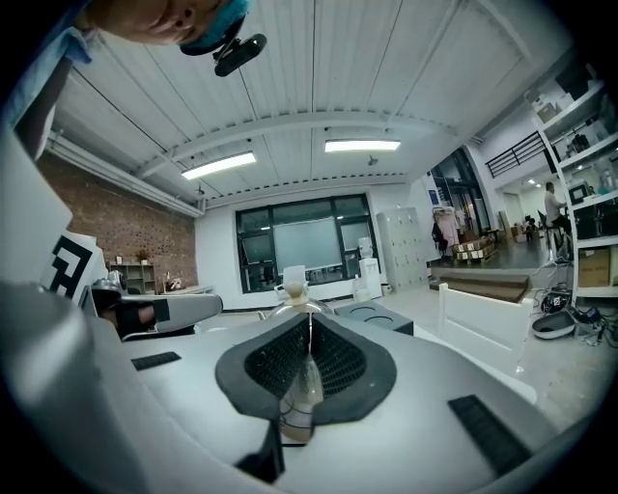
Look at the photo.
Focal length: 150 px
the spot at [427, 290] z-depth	239.5 centimeters.
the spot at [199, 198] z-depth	309.9 centimeters.
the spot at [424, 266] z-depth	282.2 centimeters.
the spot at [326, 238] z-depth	368.5 centimeters.
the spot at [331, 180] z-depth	344.4 centimeters.
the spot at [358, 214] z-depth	376.5 centimeters.
